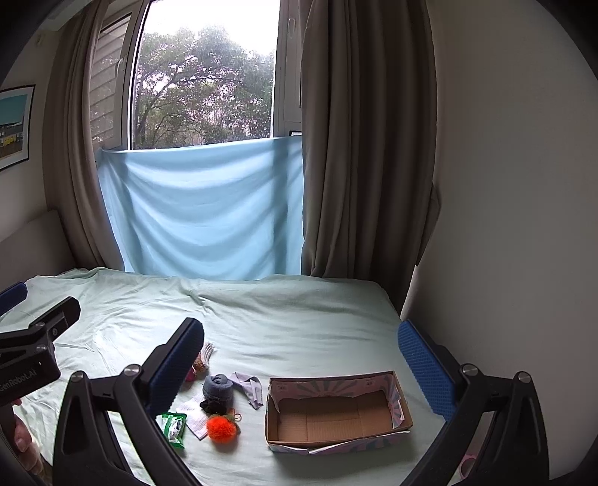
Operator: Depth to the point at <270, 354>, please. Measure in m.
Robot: Maybe 0.670 metres.
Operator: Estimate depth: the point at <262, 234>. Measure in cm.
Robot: 116.6 centimetres.
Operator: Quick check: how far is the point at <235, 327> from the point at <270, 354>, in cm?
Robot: roughly 17.4 centimetres
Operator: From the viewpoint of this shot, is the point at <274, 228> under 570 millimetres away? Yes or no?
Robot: no
